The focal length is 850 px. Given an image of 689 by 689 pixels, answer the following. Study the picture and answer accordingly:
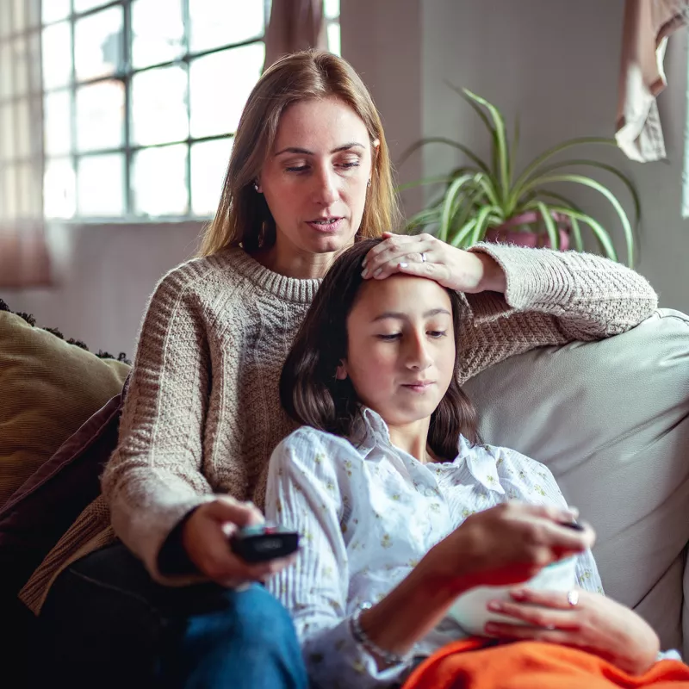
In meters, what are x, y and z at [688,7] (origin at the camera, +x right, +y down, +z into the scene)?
(0.84, -0.83, 2.08)

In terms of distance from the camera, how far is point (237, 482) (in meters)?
1.21

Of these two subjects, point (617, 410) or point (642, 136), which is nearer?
point (617, 410)

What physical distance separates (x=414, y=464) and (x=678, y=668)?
1.33 ft

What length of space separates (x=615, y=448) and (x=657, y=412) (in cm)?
9

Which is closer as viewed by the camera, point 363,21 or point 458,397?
point 458,397

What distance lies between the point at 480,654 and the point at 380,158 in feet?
2.95

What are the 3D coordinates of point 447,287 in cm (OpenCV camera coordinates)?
(15, -8, 122)

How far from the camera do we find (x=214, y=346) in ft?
4.24

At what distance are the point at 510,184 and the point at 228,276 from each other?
4.65 ft

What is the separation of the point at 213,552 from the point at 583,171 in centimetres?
205

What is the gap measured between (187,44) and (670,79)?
7.12 feet

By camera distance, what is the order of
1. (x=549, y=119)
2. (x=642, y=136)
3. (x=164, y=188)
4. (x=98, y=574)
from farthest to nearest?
(x=164, y=188), (x=549, y=119), (x=642, y=136), (x=98, y=574)

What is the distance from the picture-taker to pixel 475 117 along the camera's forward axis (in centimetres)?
277

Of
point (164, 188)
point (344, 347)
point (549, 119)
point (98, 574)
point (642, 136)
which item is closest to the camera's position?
point (98, 574)

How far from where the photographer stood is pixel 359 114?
4.56 feet

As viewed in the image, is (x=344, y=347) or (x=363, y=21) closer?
(x=344, y=347)

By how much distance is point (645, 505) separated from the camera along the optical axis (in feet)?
4.18

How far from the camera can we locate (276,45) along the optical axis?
2.91 metres

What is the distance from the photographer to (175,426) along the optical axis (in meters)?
1.19

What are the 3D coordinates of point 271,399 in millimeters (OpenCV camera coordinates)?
(-112, 84, 1311)

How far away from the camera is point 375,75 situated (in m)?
2.83

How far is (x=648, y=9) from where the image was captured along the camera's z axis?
210 centimetres
